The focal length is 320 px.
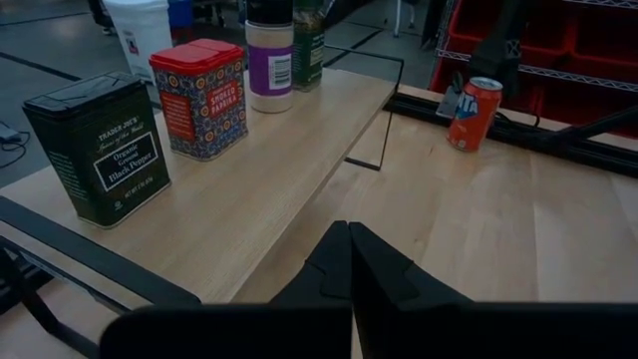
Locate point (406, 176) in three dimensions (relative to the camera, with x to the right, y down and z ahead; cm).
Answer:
(14.2, -1.2, 54.2)

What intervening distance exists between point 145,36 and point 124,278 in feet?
9.472

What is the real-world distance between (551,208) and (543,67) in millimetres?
1730

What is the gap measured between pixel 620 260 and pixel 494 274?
0.615 ft

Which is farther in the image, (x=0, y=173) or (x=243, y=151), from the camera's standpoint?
(x=0, y=173)

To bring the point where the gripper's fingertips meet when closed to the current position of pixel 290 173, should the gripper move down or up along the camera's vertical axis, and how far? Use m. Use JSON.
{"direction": "up", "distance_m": 0.027}

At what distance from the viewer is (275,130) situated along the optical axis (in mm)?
324

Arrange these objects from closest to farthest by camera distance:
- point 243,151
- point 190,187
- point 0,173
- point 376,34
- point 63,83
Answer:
1. point 190,187
2. point 243,151
3. point 0,173
4. point 63,83
5. point 376,34

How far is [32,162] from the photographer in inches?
70.03

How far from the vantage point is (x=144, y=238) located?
20.4 centimetres

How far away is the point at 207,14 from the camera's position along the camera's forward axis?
13.031ft

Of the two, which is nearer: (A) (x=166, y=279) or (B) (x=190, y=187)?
(A) (x=166, y=279)

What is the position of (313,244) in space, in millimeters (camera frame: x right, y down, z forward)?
(-10, 78, 410)

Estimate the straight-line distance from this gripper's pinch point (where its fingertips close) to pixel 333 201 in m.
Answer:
0.367

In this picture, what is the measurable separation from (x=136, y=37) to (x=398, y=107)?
2561 mm

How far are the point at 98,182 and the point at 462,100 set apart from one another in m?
0.564

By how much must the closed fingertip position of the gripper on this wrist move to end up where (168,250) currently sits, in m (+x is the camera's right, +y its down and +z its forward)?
(-0.104, 0.023, 0.089)

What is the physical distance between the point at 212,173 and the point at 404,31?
5.142 meters

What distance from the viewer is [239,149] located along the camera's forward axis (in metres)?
0.293

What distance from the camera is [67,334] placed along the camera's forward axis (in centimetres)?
30.0

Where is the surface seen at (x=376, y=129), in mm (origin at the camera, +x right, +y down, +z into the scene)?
(113, -111, 664)

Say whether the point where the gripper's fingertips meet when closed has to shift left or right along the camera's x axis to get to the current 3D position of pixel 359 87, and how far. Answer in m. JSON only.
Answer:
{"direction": "right", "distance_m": 0.041}

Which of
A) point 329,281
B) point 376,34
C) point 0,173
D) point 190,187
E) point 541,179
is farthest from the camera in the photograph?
point 376,34

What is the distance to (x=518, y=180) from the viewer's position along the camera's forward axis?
0.552 metres

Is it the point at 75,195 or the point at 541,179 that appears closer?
the point at 75,195

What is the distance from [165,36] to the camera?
2.580m

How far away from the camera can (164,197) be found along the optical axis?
23.5 cm
